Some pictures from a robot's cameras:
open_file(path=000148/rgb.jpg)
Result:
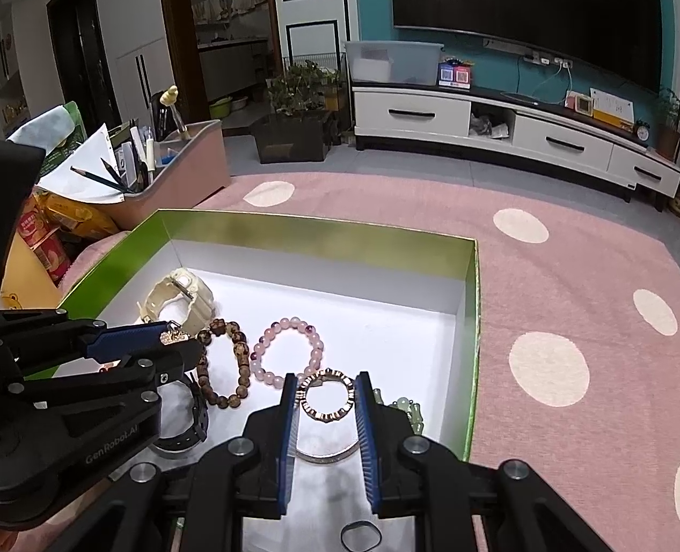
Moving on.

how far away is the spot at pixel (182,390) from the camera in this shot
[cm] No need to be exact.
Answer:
about 21 cm
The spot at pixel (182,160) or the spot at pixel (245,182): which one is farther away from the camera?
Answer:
the spot at pixel (245,182)
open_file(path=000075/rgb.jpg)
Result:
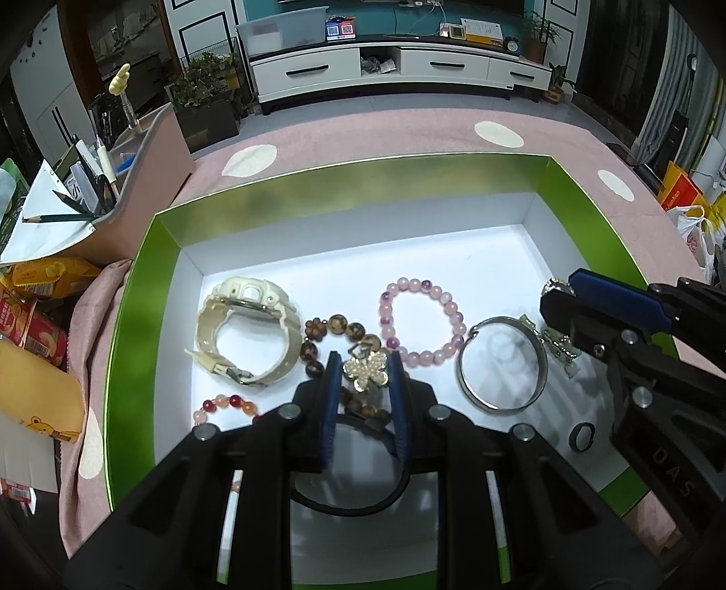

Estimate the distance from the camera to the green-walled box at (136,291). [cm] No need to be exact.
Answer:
about 12 cm
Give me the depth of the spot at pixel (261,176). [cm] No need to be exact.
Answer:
about 27 cm
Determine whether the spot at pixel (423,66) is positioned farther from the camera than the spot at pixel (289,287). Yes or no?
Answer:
yes
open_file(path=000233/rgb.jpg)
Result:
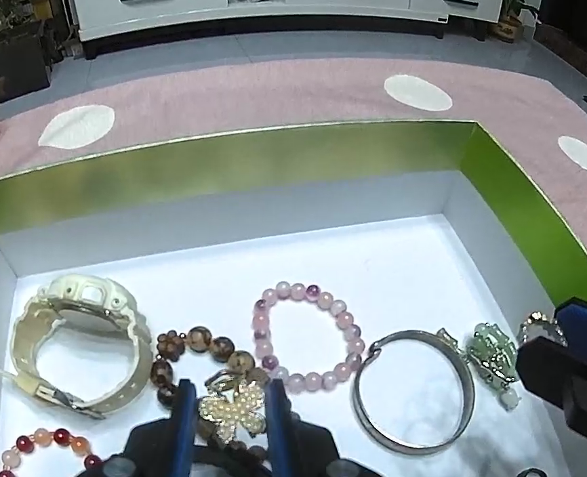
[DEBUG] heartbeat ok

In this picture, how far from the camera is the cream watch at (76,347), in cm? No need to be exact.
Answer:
about 18 cm
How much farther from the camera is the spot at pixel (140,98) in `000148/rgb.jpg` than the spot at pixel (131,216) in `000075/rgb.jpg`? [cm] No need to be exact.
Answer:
195 cm
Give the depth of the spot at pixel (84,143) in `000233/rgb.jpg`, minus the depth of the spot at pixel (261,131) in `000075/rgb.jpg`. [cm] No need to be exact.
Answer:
-96 cm
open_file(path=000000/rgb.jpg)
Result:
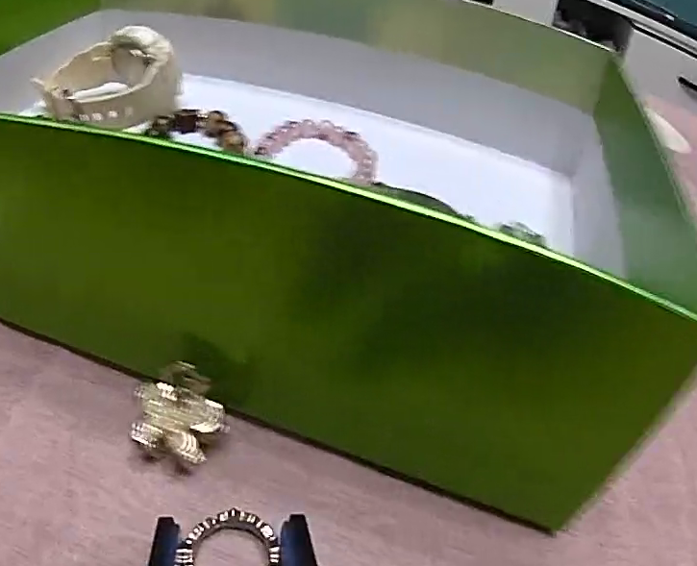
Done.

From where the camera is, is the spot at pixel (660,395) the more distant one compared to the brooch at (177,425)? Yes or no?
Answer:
no
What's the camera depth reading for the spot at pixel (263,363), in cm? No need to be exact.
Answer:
about 13 cm
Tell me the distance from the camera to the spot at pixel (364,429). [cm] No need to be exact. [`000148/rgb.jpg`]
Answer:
about 9 cm
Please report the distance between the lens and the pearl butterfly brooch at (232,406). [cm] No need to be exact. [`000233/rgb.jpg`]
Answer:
about 11 cm
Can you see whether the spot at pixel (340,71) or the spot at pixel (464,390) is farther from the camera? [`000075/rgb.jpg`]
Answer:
the spot at pixel (340,71)
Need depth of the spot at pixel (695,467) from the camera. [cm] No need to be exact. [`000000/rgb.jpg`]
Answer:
about 17 cm
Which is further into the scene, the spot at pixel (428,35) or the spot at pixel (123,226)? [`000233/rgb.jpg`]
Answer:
the spot at pixel (428,35)
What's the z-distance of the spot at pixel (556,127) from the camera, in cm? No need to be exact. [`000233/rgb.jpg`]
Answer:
about 40 cm
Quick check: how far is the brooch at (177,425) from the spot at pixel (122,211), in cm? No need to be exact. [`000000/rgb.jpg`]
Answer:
about 5 cm
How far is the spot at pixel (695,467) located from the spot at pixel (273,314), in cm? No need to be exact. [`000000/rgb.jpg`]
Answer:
about 15 cm
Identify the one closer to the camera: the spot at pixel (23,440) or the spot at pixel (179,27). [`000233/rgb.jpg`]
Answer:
the spot at pixel (23,440)
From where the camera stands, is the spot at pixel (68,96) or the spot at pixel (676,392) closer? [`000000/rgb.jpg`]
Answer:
the spot at pixel (676,392)
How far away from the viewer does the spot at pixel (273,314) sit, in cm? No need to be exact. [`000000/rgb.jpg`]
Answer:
about 12 cm
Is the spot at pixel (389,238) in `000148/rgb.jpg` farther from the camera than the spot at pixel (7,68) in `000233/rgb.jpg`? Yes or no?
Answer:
no
